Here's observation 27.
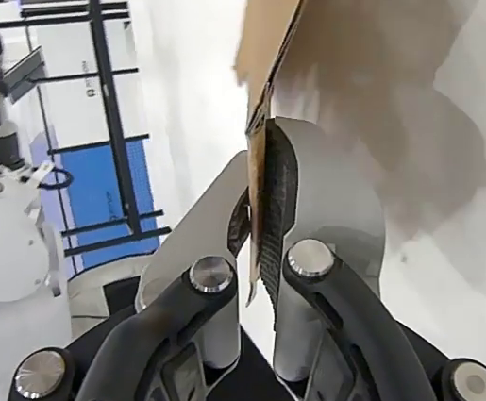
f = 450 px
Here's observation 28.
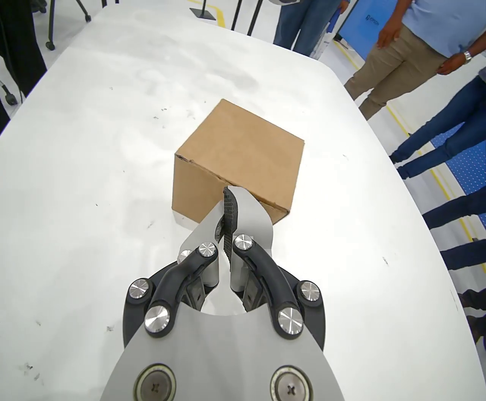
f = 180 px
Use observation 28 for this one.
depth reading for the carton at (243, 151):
14.1 centimeters.
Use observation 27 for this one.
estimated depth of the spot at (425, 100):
12.5 centimeters.
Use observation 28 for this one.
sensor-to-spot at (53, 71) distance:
22.9 centimeters.
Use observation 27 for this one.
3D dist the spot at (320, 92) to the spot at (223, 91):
15.3 centimeters.
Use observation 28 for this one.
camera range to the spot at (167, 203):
18.4 centimeters.
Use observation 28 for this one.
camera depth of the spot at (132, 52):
29.2 centimeters.
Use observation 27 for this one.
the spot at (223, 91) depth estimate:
32.7 centimeters.
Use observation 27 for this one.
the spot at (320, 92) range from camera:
18.6 centimeters.
